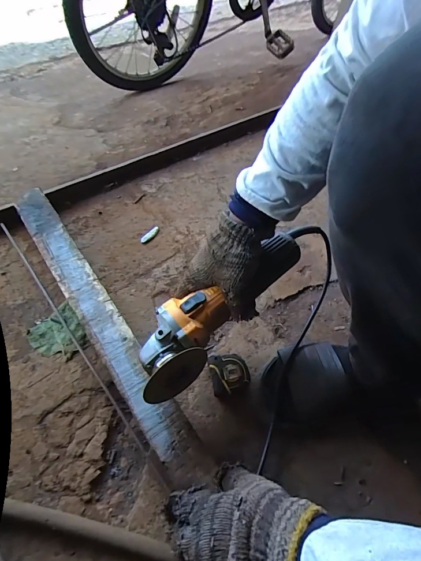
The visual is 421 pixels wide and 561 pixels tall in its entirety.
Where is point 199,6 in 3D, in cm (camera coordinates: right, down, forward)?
(-3.6, -89.0, 107.8)

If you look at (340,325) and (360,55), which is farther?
(340,325)

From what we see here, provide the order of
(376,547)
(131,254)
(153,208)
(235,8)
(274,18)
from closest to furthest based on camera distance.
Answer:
(376,547) < (131,254) < (153,208) < (235,8) < (274,18)

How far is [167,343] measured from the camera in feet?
1.30

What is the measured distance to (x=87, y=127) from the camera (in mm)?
953

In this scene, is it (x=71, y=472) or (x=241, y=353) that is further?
(x=241, y=353)

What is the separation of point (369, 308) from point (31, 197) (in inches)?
24.61

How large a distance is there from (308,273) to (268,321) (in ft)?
0.45

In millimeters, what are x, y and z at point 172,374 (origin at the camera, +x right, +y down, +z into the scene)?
(-45, 113, 385)

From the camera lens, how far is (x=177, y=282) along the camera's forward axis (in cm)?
60.5

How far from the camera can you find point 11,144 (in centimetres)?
88.9

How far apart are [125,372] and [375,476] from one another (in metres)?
0.37

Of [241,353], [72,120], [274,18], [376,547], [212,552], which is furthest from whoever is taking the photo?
[274,18]

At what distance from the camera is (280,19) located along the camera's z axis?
87.12 inches

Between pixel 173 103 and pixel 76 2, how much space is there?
1.095ft

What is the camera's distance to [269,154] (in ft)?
1.19

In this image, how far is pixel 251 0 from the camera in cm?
111.2

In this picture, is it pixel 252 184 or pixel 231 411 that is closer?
pixel 252 184

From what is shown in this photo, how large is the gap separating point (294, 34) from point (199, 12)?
3.529 ft

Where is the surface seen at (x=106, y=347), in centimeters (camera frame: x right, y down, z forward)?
(-15.1, 9.8, 47.2)

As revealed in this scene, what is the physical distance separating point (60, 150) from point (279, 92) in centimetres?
69.2

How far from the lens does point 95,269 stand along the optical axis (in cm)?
61.3

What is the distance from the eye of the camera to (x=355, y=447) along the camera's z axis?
0.45 m
